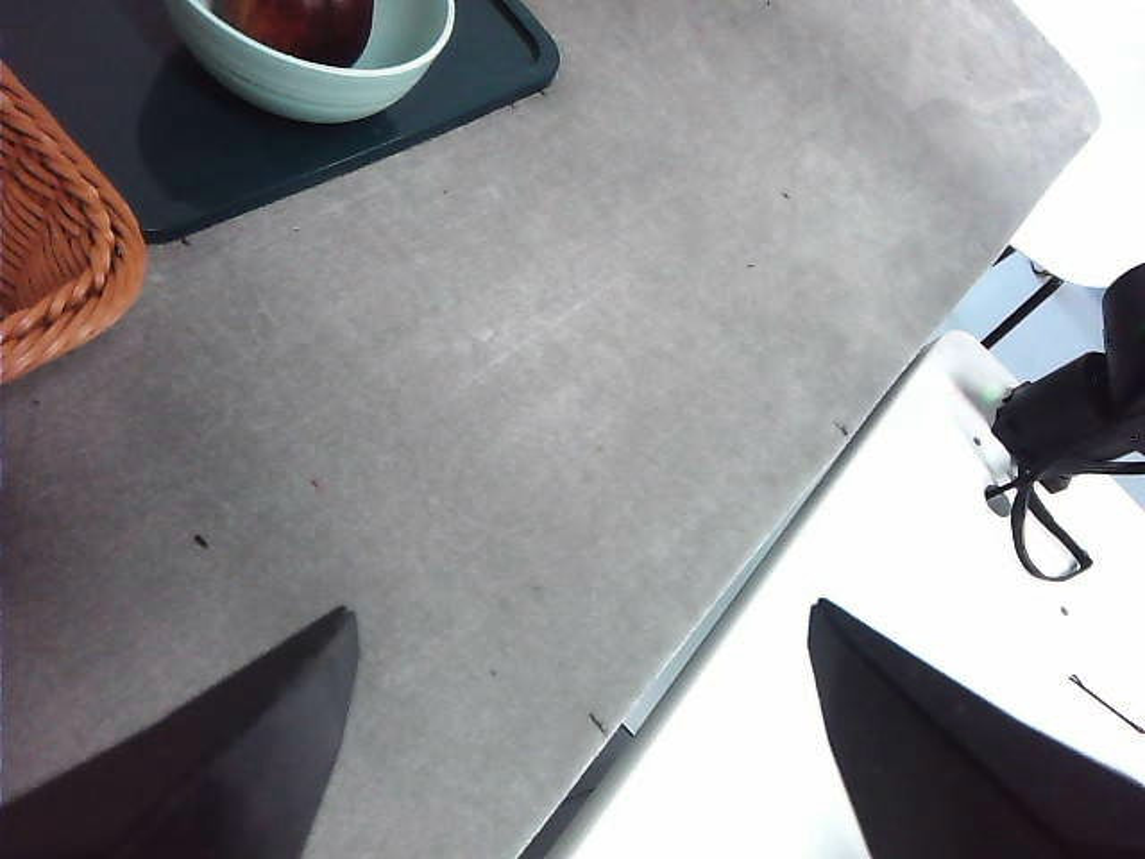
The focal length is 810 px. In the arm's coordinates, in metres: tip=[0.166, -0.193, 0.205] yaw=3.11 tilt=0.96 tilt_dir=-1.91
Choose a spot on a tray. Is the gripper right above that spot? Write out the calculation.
Tray: pixel (192, 156)
Spot straight below the gripper: (370, 788)
Gap right in the picture ~ -0.105 m
Gap up in the picture ~ 0.232 m
Picture right, in the arm's axes = (cos(yaw), sin(yaw)) = (cos(3.11), sin(3.11)) = (-1.000, 0.032)
Picture up, in the arm's axes = (-sin(yaw), cos(yaw)) = (-0.032, -1.000)
Move = gap right * picture right + gap up * picture up = -0.105 * (-1.000, 0.032) + 0.232 * (-0.032, -1.000) = (0.098, -0.235) m
Goal = tip + move = (0.166, -0.193) + (0.098, -0.235) = (0.264, -0.428) m
Distance to move = sqrt(0.098**2 + (-0.235)**2) = 0.255 m
Lined up (within 0.02 m)? 0.255 >= 0.02, so no
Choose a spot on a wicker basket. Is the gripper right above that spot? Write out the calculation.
Wicker basket: pixel (74, 251)
Spot straight below the gripper: (370, 788)
Gap right in the picture ~ -0.118 m
Gap up in the picture ~ 0.138 m
Picture right, in the arm's axes = (cos(yaw), sin(yaw)) = (cos(3.11), sin(3.11)) = (-1.000, 0.032)
Picture up, in the arm's axes = (-sin(yaw), cos(yaw)) = (-0.032, -1.000)
Move = gap right * picture right + gap up * picture up = -0.118 * (-1.000, 0.032) + 0.138 * (-0.032, -1.000) = (0.114, -0.142) m
Goal = tip + move = (0.166, -0.193) + (0.114, -0.142) = (0.280, -0.335) m
Distance to move = sqrt(0.114**2 + (-0.142)**2) = 0.182 m
Lined up (within 0.02 m)? 0.182 >= 0.02, so no
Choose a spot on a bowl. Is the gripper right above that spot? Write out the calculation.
Bowl: pixel (292, 88)
Spot straight below the gripper: (370, 788)
Gap right in the picture ~ -0.072 m
Gap up in the picture ~ 0.244 m
Picture right, in the arm's axes = (cos(yaw), sin(yaw)) = (cos(3.11), sin(3.11)) = (-1.000, 0.032)
Picture up, in the arm's axes = (-sin(yaw), cos(yaw)) = (-0.032, -1.000)
Move = gap right * picture right + gap up * picture up = -0.072 * (-1.000, 0.032) + 0.244 * (-0.032, -1.000) = (0.064, -0.246) m
Goal = tip + move = (0.166, -0.193) + (0.064, -0.246) = (0.230, -0.439) m
Distance to move = sqrt(0.064**2 + (-0.246)**2) = 0.254 m
Lined up (within 0.02 m)? 0.254 >= 0.02, so no
